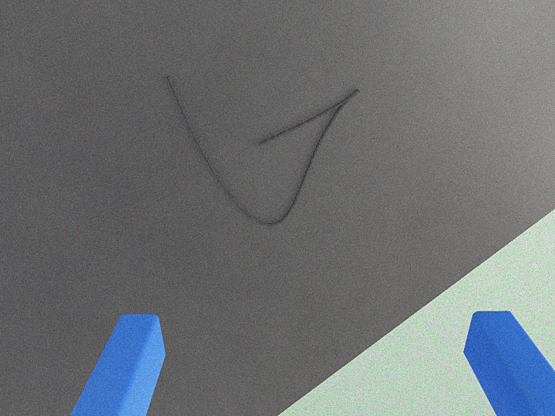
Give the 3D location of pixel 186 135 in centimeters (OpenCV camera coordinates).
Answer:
(-8.0, -6.4, 36.6)

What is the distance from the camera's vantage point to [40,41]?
320 millimetres

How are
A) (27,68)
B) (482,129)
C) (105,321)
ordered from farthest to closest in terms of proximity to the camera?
(105,321), (482,129), (27,68)

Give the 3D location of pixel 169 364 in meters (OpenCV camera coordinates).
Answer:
(-0.128, 0.187, 0.493)

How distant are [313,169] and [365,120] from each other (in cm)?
6.5

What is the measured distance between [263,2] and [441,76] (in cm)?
16.7

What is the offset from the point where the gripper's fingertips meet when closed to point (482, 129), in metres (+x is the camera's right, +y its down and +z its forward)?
(0.182, -0.116, 0.253)

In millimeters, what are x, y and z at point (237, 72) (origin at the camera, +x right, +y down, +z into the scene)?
(-33, -114, 345)

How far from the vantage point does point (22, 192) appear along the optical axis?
37.5 centimetres

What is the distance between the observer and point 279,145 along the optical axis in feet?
1.24

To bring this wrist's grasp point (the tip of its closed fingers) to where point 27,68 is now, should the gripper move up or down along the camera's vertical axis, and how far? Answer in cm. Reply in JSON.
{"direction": "up", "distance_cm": 15.2}

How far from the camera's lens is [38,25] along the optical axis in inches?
12.40

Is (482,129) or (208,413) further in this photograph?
(208,413)

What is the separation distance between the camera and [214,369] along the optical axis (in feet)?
1.65

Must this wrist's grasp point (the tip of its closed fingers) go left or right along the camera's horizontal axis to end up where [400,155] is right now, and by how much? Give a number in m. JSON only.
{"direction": "right", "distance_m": 0.105}

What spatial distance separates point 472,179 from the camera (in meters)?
0.42

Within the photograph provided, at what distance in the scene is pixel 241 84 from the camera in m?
0.35

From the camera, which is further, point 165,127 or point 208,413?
point 208,413

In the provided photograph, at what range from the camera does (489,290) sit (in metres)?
1.63

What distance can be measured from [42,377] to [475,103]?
55.0cm

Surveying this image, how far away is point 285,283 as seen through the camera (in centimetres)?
45.4

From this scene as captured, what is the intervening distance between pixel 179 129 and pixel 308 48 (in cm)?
13.0

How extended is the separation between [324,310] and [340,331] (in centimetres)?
4.1

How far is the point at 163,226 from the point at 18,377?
26.8 centimetres

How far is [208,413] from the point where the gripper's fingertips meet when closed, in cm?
47.2

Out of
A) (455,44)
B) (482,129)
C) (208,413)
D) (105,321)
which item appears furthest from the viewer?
(208,413)
